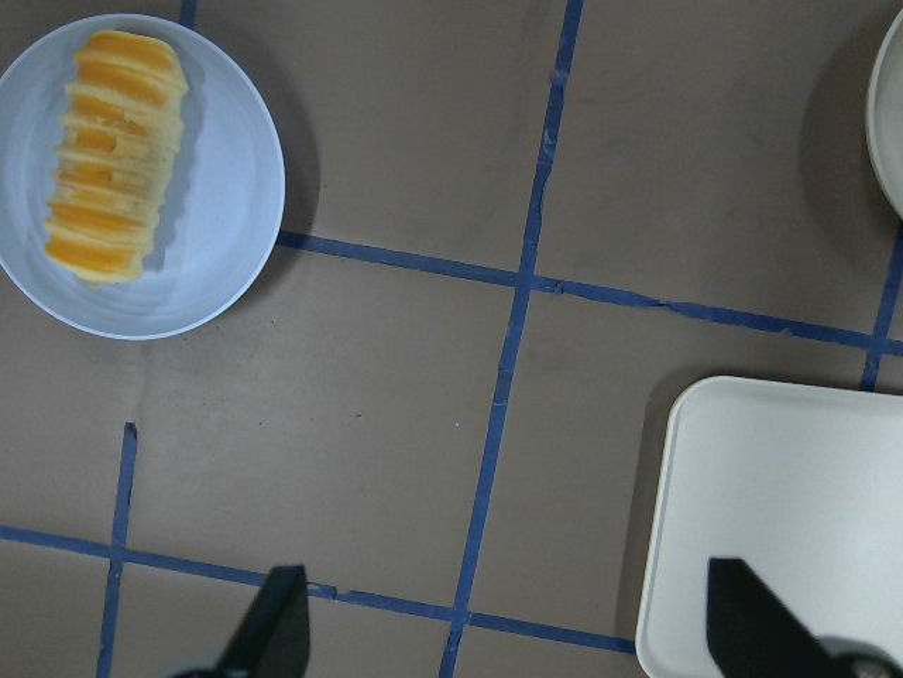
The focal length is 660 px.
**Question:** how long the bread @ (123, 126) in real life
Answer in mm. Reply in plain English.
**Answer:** It's 152 mm long.

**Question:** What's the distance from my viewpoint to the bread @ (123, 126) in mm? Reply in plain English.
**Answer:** Around 384 mm.

